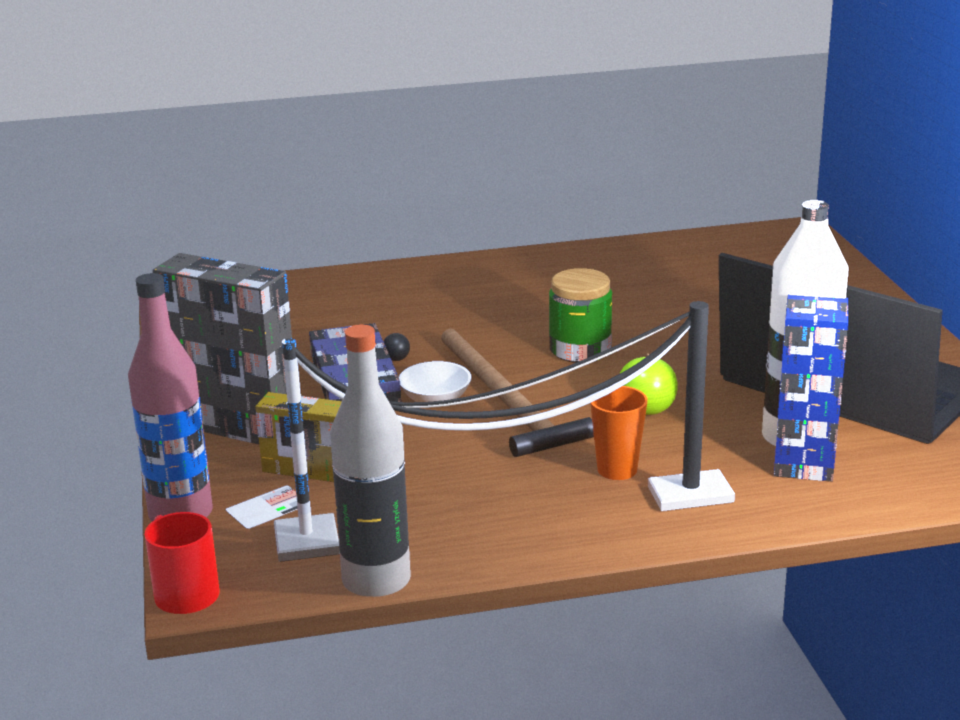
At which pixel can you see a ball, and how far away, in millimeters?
[397,346], 2114 millimeters

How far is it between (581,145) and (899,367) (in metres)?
3.819

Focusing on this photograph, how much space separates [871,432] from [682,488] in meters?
0.299

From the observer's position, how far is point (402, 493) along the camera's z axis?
63.17 inches

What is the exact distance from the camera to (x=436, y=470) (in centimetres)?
186.9

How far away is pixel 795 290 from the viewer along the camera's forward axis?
1797 millimetres

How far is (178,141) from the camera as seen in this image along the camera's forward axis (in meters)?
5.752

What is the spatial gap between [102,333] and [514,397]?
2.529 metres

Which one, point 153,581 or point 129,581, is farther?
point 129,581

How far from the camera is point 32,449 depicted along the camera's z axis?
3.677m

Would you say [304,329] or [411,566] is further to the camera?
[304,329]

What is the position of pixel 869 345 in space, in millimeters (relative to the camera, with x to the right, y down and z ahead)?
(484, -18, 1877)

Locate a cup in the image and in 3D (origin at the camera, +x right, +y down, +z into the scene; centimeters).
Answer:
(618, 431), at (16.5, 8.5, 179.8)

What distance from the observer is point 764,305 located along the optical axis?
1.953m

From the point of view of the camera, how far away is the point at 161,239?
487.0cm

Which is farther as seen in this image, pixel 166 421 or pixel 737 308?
pixel 737 308

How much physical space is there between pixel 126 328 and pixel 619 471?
107.16 inches

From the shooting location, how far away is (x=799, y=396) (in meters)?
1.780

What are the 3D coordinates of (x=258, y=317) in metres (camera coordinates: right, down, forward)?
(-0.270, -0.052, 1.845)
